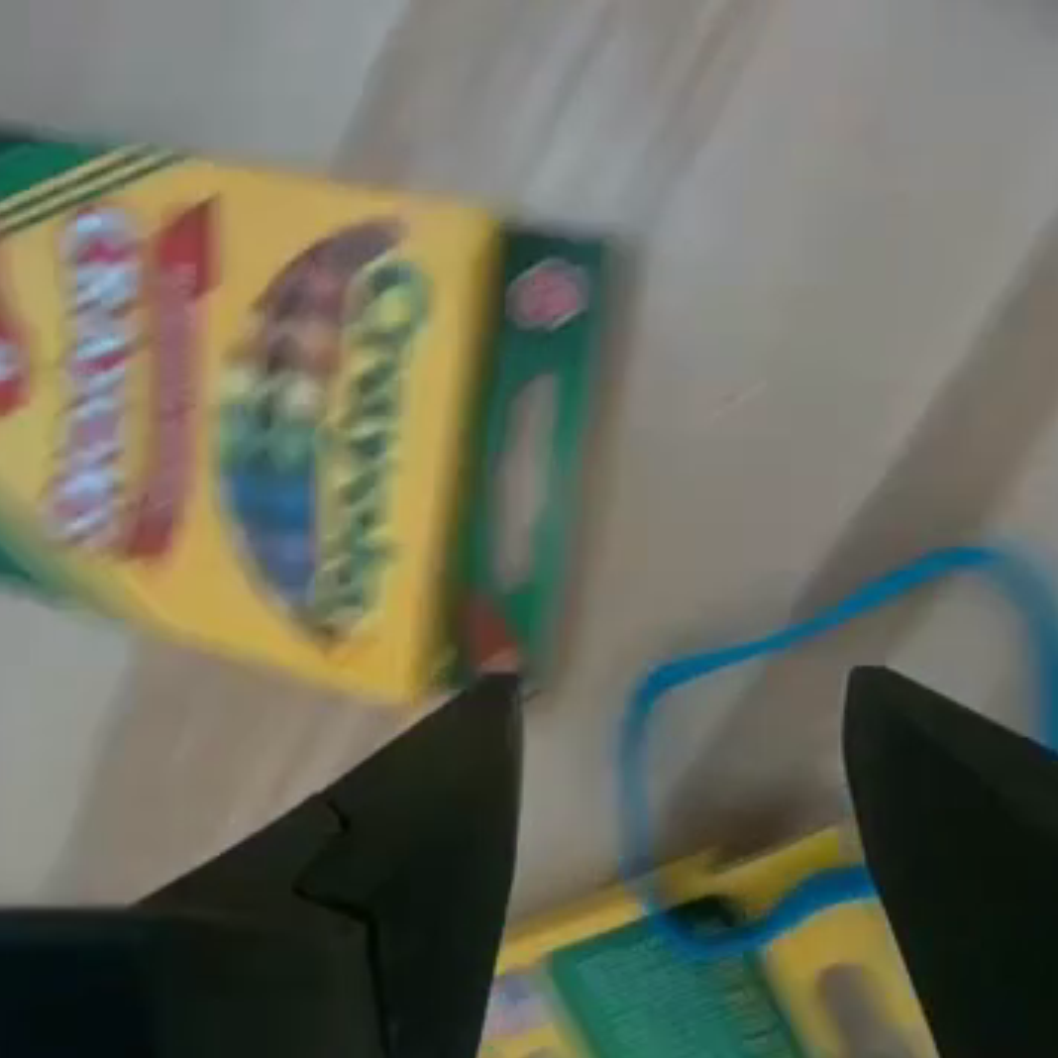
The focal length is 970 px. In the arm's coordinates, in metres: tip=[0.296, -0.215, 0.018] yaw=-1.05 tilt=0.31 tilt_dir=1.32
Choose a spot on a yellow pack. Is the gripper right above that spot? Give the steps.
Yellow pack: at (194, 325)
Going straight down, the gripper lands at: (724, 651)
Offset right in the image ≈ -0.076 m
Offset up in the image ≈ 0.047 m
Image right, in the arm's axes = (cos(yaw), sin(yaw)) = (cos(-1.05), sin(-1.05)) = (0.498, -0.867)
Image up, in the arm's axes = (-sin(yaw), cos(yaw)) = (0.867, 0.498)
Move = offset right · image right + offset up · image up = -0.076 · (0.498, -0.867) + 0.047 · (0.867, 0.498) = (0.003, 0.089) m
Goal = tip + move = (0.296, -0.215) + (0.003, 0.089) = (0.299, -0.126) m
Length of the move = √(0.003² + 0.089²) = 0.089 m
Lined up (within 0.02 m)? 0.089 ≥ 0.02, so no
